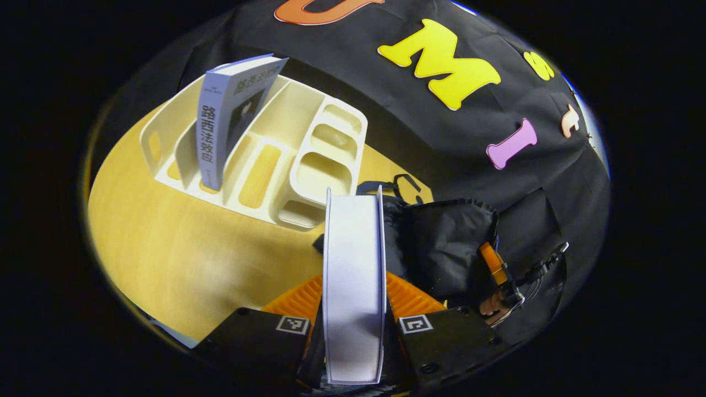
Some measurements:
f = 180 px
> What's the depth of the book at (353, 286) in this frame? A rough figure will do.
about 0.10m
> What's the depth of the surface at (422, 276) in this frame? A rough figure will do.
about 0.39m
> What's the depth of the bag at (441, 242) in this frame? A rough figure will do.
about 0.36m
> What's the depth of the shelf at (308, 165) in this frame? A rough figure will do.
about 0.26m
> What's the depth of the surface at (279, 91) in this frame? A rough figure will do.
about 0.23m
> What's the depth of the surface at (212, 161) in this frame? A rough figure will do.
about 0.18m
